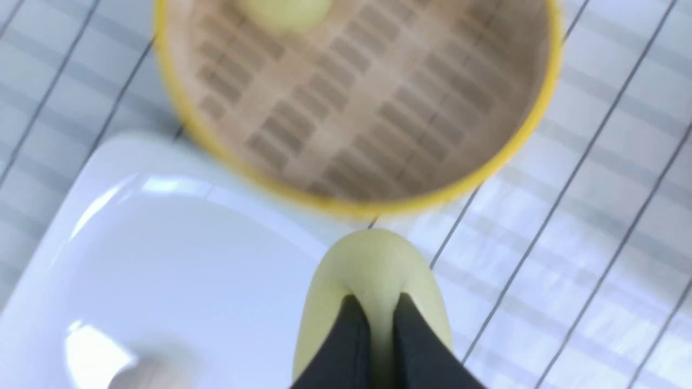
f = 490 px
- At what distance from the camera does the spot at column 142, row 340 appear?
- around 337 millimetres
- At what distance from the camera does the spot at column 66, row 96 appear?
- around 346 millimetres
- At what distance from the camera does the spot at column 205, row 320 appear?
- around 332 millimetres
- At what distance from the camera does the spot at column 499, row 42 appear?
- around 275 millimetres
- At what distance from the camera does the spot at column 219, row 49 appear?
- around 283 millimetres
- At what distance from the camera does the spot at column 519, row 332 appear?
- around 314 millimetres
